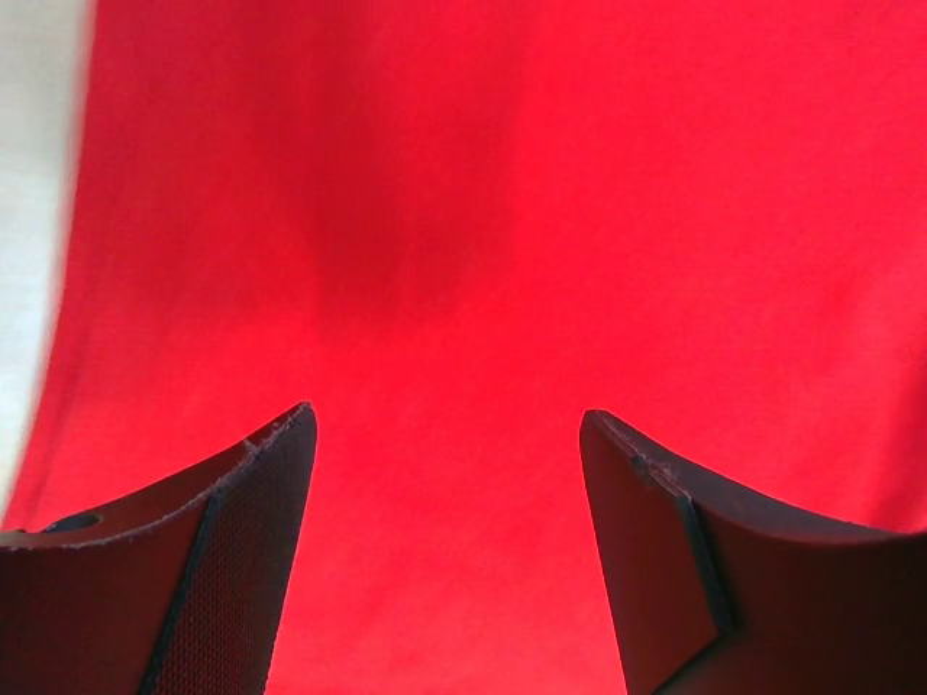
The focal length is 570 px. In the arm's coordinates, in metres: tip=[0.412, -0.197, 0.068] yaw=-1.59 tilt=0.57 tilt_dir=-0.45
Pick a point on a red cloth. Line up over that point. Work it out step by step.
Red cloth: pixel (461, 223)
Spot straight below the gripper: (413, 351)
Error right in the picture ≈ 0.017 m
Error up in the picture ≈ 0.043 m
Picture right, in the arm's axes = (cos(yaw), sin(yaw)) = (cos(-1.59), sin(-1.59)) = (-0.019, -1.000)
Picture up, in the arm's axes = (-sin(yaw), cos(yaw)) = (1.000, -0.019)
Move = error right × picture right + error up × picture up = 0.017 × (-0.019, -1.000) + 0.043 × (1.000, -0.019) = (0.043, -0.018) m
New position = tip + move = (0.412, -0.197) + (0.043, -0.018) = (0.455, -0.215) m
Length of the move = √(0.043² + (-0.018)²) = 0.047 m
Lined up already (within 0.02 m)? 0.047 ≥ 0.02, so no
